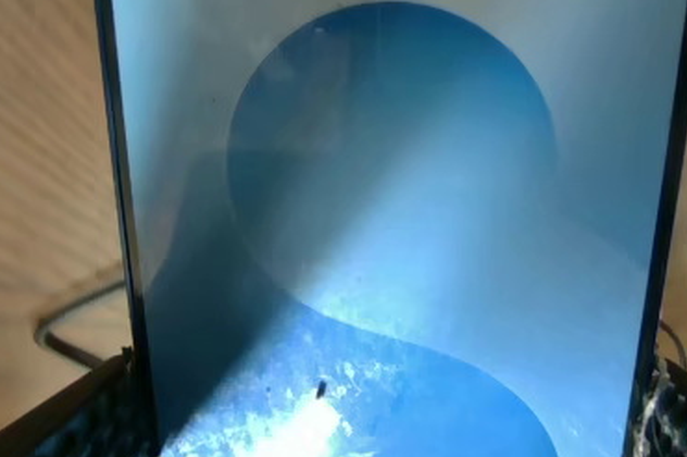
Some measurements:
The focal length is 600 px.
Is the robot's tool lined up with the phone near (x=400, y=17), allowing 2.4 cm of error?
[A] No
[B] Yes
A
